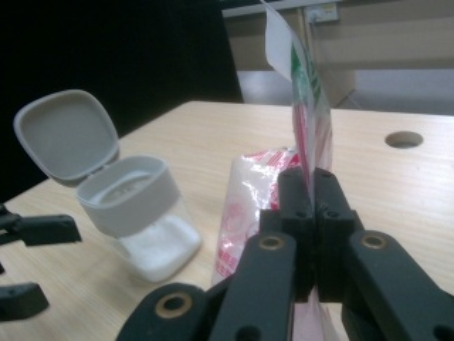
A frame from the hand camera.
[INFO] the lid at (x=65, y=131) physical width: 7.7 centimetres
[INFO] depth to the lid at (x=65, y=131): 28.2 centimetres
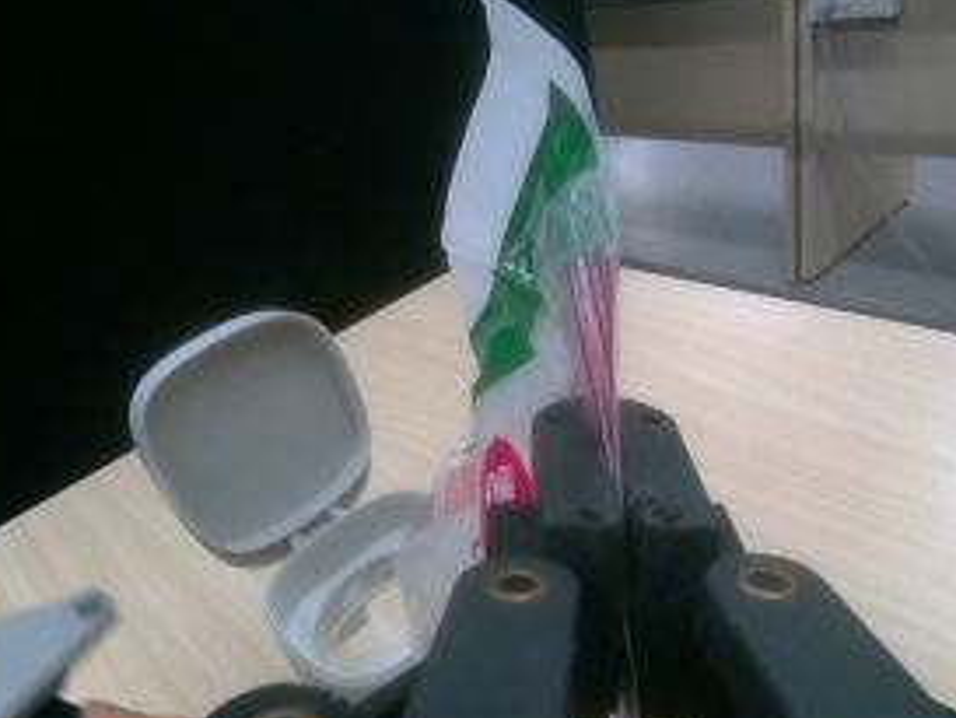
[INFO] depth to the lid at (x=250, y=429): 25.6 centimetres
